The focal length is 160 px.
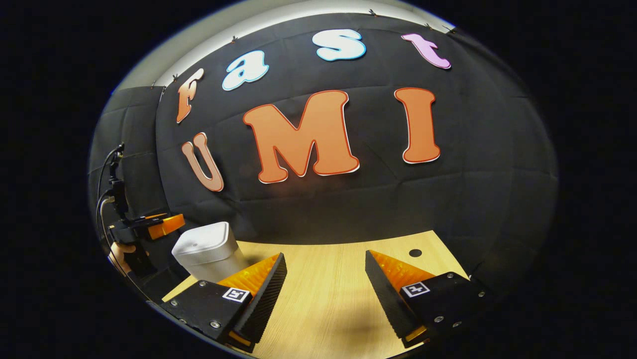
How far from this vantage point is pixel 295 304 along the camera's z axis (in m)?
0.395

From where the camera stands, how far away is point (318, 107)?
47.1cm

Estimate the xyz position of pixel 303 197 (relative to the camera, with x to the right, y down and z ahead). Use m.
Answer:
(-0.059, 0.058, 0.611)

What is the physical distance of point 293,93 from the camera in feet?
1.519

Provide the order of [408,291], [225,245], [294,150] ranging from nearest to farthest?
[408,291]
[225,245]
[294,150]

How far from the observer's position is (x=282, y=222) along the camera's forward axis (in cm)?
66.6

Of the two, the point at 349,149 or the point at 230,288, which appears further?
the point at 349,149

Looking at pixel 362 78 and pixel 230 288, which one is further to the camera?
pixel 362 78

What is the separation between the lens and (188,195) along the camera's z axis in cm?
67.1

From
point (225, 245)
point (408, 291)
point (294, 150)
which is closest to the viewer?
point (408, 291)

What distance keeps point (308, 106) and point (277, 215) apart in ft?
1.618

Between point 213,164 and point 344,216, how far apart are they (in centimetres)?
61.3

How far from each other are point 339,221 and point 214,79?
3.060 ft

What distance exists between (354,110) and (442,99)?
36.4 cm

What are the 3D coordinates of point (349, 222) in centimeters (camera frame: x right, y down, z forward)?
(12.3, 17.9, 63.2)

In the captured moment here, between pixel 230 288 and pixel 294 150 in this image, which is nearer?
pixel 230 288

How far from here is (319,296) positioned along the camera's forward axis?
0.432 metres

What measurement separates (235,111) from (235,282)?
0.646m

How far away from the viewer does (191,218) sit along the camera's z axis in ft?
2.387

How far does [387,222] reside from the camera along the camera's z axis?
61.0 centimetres

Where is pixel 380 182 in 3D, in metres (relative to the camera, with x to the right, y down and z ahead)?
(0.219, -0.006, 0.546)

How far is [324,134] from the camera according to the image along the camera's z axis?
50.6cm

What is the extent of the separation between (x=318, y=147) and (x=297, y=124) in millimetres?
114
